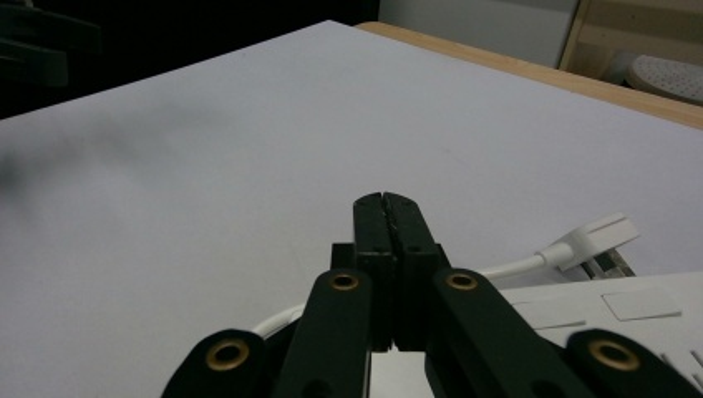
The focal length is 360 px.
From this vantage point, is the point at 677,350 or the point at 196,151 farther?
the point at 196,151

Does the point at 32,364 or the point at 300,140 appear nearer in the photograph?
the point at 32,364

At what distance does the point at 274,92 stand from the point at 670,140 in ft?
1.258

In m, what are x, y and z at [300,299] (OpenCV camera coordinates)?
(-0.029, 0.058, 0.208)

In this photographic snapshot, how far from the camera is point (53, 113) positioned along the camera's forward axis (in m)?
0.409

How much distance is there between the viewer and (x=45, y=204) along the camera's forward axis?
0.287m

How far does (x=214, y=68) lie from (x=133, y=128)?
0.159m

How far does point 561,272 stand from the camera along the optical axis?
211 mm

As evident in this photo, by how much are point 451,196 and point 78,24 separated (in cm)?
33.9

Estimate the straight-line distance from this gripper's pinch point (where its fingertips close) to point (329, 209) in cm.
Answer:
15.3

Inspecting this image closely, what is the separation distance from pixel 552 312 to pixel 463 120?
0.221 metres

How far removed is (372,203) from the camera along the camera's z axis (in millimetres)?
99

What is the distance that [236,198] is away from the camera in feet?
0.916

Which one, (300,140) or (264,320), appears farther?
(300,140)

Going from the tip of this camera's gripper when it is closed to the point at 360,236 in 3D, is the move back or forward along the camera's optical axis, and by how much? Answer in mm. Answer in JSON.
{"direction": "back", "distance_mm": 29}

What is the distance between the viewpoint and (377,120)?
35.6 cm

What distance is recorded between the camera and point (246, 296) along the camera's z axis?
0.212 m

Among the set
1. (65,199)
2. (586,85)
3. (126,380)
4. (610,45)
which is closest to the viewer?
(126,380)

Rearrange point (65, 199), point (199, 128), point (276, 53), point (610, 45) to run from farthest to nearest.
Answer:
point (610, 45) → point (276, 53) → point (199, 128) → point (65, 199)

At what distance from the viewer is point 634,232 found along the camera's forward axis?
0.622ft

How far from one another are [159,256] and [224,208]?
0.181 ft

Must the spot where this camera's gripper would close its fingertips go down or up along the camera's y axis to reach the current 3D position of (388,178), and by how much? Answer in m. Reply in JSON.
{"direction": "up", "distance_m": 0.023}

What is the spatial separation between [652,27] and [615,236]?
131.6cm

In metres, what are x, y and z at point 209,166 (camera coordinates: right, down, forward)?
(-0.123, -0.028, 0.313)

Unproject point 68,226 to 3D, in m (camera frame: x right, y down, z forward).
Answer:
(-0.209, 0.021, 0.265)

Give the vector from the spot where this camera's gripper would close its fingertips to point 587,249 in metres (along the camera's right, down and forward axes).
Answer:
(0.114, 0.020, 0.074)

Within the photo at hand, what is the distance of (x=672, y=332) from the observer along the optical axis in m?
0.156
